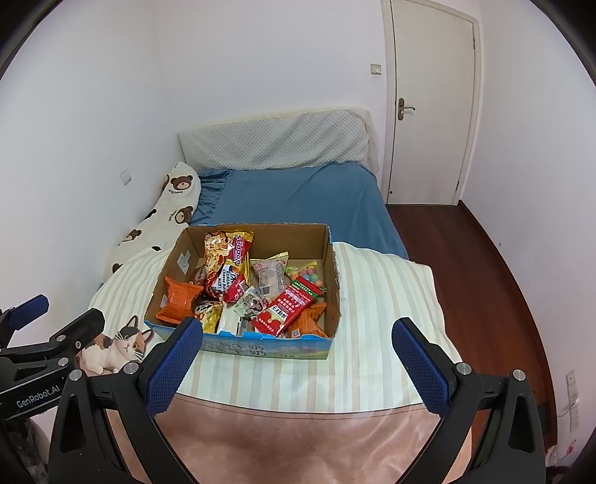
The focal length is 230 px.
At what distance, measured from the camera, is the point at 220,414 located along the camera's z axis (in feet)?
1.223

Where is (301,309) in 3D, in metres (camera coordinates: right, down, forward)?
(0.017, 0.114, 0.486)

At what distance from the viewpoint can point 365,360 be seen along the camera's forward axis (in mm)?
420

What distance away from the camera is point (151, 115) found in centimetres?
103.5

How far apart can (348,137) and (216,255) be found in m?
1.312

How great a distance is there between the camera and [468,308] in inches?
44.63

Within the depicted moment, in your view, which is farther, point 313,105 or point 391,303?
point 313,105

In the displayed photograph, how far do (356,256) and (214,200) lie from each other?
1034mm

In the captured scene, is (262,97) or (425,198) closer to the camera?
(262,97)

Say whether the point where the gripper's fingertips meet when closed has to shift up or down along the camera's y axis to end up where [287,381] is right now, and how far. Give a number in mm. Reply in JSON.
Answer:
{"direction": "down", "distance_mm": 211}

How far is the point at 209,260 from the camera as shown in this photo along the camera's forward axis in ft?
1.689

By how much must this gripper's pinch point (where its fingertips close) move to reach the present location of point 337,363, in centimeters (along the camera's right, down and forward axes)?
(8.8, 17.9, 29.5)

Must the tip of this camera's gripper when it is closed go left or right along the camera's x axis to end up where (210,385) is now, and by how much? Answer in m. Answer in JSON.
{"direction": "left", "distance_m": 0.178}

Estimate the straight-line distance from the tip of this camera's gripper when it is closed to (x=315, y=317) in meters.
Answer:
0.374

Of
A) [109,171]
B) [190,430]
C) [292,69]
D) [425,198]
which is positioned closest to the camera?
[190,430]

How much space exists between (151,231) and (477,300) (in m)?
2.083

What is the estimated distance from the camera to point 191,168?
1.367 metres

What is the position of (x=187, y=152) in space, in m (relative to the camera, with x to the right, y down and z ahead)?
(-0.784, -0.774, 1.445)

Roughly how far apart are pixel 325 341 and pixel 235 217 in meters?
1.005

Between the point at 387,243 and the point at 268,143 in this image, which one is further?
the point at 268,143

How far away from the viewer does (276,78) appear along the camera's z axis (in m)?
1.165

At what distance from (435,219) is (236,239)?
1780 mm

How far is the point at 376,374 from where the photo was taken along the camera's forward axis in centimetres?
39.9

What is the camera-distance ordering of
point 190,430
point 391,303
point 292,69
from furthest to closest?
point 292,69 → point 391,303 → point 190,430

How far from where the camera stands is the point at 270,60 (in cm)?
106.5

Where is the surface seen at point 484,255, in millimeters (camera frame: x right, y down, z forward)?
(1528, -8, 1371)

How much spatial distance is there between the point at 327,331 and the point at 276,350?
113 mm
